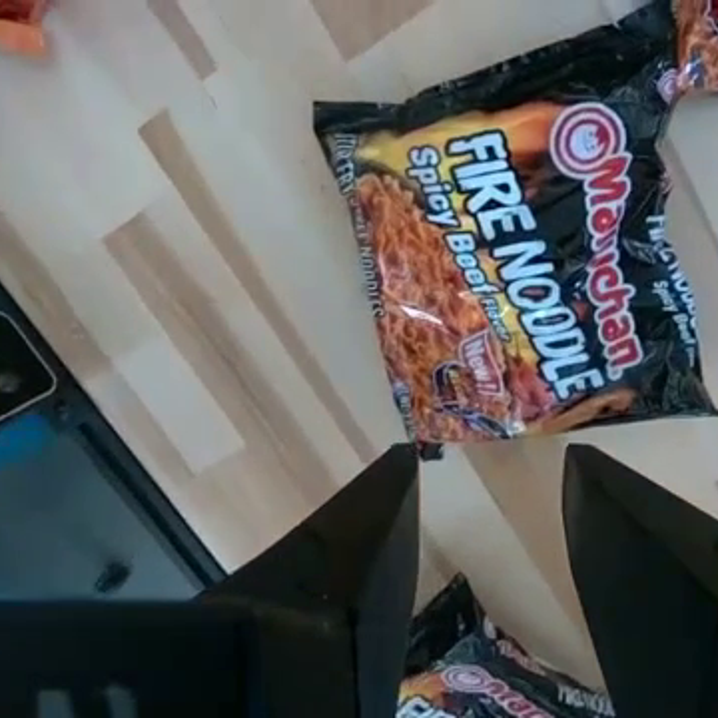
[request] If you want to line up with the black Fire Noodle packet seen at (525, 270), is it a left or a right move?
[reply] right
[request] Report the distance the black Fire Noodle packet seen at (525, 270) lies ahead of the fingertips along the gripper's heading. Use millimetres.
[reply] 124mm
